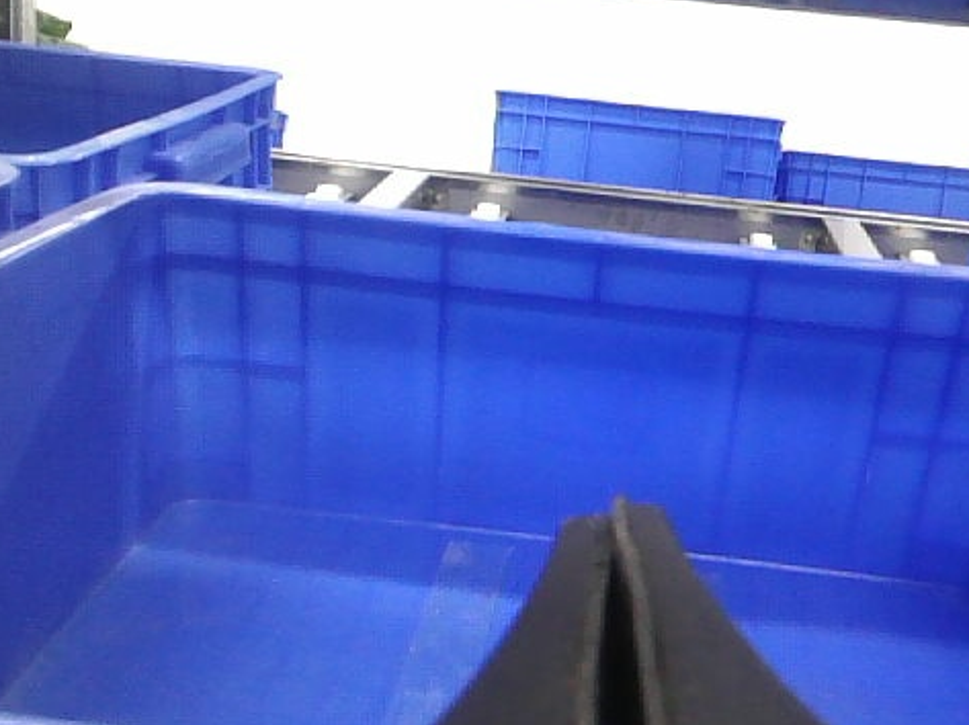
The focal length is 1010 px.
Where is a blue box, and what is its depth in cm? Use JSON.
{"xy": [548, 136], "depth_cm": 150.8}
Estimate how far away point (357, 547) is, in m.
0.48
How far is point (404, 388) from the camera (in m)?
0.48
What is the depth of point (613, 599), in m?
0.10
